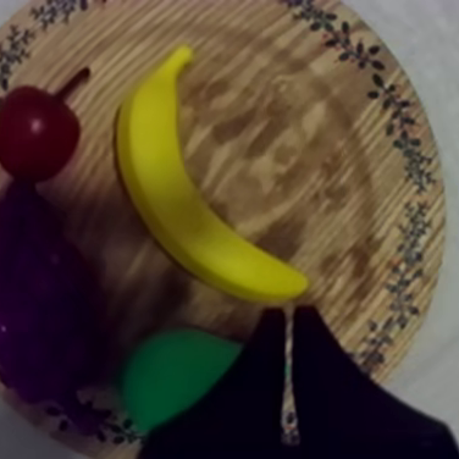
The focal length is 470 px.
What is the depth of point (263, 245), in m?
0.285
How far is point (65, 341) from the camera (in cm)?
21.5
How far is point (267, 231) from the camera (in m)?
0.286
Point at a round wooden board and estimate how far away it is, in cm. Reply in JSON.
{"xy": [311, 156], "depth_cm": 29.0}
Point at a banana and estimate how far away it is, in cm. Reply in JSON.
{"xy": [232, 265], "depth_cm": 25.1}
